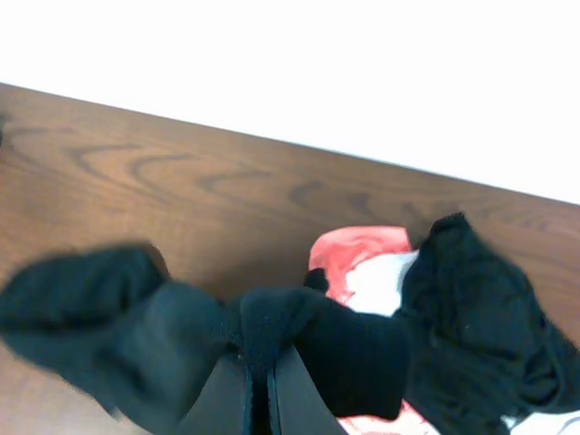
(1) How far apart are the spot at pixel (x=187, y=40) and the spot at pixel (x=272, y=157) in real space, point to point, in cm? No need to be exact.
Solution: 21 centimeters.
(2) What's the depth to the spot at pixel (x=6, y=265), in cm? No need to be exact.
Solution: 48 centimeters.
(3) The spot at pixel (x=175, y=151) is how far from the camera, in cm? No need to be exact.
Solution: 59 centimeters.
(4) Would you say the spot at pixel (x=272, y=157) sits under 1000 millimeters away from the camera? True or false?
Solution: True.
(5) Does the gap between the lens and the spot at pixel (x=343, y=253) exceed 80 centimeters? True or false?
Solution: False.
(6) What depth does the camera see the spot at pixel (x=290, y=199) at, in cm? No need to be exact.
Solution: 58 centimeters.
